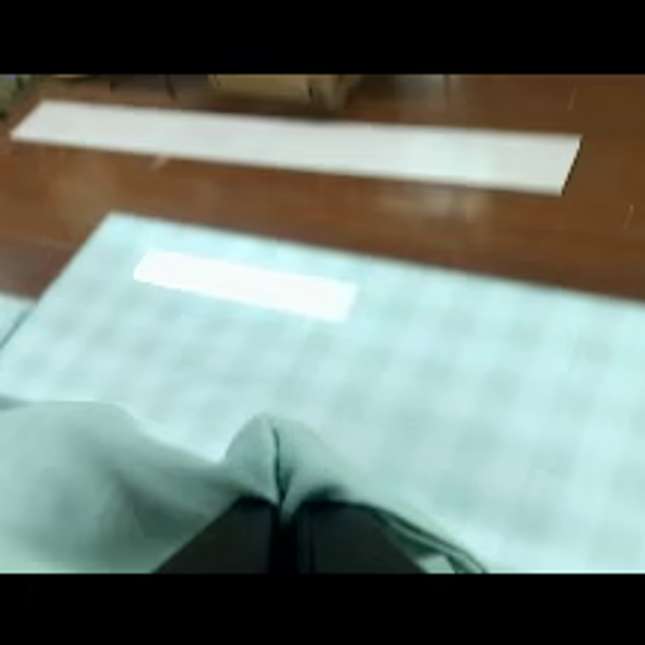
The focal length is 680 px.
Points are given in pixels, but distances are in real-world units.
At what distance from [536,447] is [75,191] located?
3.056 feet

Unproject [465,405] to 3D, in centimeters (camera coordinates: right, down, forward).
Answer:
(16.2, 9.5, 78.3)

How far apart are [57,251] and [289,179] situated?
412mm

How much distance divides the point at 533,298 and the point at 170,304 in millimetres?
502

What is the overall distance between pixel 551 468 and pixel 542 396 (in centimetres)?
9.0

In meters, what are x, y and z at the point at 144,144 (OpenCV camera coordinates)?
(-0.338, -0.337, 1.294)

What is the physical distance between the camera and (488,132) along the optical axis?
43.69 inches

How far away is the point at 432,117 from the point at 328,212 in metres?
0.27

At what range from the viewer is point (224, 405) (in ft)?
2.81

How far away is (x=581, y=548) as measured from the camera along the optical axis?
2.142 feet

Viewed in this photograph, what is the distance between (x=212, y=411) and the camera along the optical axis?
0.85 m

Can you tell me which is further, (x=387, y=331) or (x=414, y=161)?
(x=414, y=161)

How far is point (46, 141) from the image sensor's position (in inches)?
54.51

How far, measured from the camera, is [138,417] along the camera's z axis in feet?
2.86

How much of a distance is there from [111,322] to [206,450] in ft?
0.97

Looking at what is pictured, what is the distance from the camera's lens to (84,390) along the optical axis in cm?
92.2

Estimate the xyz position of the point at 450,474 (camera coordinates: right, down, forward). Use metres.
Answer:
(0.136, 0.162, 0.731)

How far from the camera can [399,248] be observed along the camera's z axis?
973mm

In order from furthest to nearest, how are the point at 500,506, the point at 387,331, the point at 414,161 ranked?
the point at 414,161
the point at 387,331
the point at 500,506

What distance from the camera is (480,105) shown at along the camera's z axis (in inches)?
46.02

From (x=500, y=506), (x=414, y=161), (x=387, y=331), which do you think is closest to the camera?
(x=500, y=506)

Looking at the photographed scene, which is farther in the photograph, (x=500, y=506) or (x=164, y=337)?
(x=164, y=337)

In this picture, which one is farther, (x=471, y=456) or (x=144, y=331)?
(x=144, y=331)
